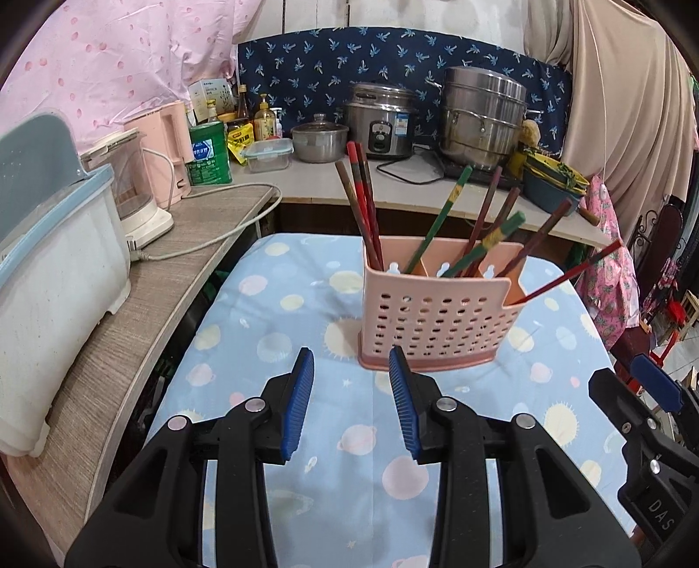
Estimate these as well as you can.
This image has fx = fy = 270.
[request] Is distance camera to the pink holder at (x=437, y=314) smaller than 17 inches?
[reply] Yes.
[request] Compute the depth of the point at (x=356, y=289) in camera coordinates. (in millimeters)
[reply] 416 millimeters.
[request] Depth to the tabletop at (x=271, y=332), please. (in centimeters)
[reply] 34.9 centimeters.
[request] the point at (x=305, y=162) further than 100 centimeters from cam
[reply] No.
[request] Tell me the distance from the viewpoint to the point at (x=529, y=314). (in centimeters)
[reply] 37.4 centimeters.
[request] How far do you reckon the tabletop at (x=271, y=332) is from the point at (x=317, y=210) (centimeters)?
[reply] 46.3 centimeters.
